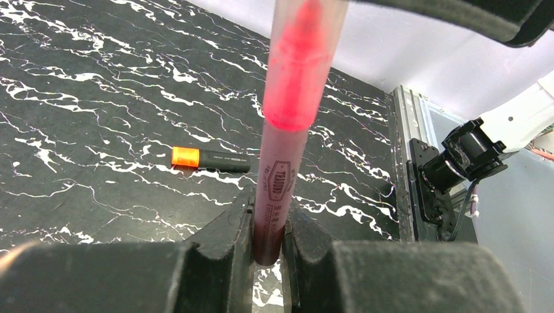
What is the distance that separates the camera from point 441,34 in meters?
0.608

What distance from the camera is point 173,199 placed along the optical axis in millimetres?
345

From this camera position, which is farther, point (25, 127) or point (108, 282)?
point (25, 127)

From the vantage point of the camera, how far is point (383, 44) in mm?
644

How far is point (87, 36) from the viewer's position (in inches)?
17.72

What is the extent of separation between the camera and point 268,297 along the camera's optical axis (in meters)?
0.318

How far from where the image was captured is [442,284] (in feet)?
0.101

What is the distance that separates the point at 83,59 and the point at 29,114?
12.2 cm

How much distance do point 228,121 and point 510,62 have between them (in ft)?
2.143

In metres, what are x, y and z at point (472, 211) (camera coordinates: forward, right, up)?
(0.532, 0.382, -0.100)

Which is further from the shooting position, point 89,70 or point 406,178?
point 406,178

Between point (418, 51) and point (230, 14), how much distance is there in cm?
43.8

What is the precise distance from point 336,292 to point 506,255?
64.2 cm

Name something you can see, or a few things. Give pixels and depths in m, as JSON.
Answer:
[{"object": "translucent pen cap", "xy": [302, 64], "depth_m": 0.059}, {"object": "thin pink pen", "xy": [277, 189], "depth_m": 0.092}]

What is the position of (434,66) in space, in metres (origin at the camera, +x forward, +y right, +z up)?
(0.663, 0.384, 0.221)

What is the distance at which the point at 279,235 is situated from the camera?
0.353 ft

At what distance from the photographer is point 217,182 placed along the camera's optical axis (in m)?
0.379

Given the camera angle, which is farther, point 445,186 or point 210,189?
point 445,186
